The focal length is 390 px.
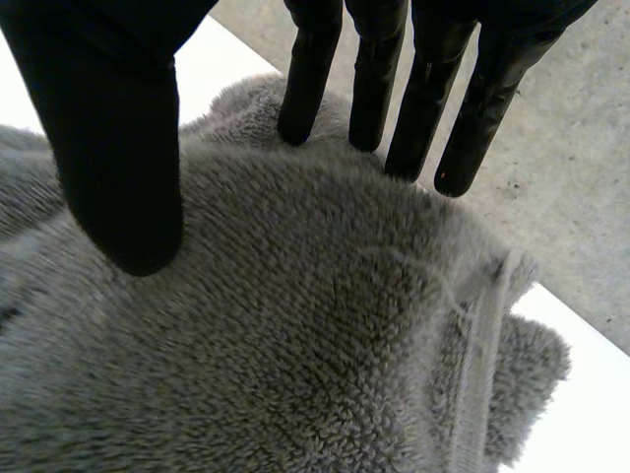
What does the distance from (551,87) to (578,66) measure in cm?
3.2

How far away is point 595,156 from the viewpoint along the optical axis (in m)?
0.449

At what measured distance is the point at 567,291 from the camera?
48.6 centimetres

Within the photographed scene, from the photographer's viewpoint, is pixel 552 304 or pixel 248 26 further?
pixel 248 26

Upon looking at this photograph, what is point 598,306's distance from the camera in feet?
1.543

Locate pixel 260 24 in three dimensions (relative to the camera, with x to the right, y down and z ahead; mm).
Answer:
(-90, -368, 679)

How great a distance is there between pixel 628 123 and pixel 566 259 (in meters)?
0.168

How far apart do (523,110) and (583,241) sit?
177 mm

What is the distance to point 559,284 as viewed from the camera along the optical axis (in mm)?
490

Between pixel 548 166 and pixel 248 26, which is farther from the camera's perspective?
pixel 248 26

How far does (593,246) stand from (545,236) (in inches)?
2.01

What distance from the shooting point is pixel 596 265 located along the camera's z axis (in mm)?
466

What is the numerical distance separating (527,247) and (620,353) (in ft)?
0.505

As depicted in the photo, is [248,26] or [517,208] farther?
[248,26]

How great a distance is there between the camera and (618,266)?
0.453 metres

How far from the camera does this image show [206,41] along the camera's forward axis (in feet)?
1.955

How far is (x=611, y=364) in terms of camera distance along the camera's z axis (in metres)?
0.408

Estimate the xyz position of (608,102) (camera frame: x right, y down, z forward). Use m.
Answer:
(0.337, -0.148, 0.435)

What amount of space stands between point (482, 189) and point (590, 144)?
0.420ft

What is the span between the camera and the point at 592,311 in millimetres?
475

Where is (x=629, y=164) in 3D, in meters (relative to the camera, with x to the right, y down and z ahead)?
(0.359, -0.078, 0.433)
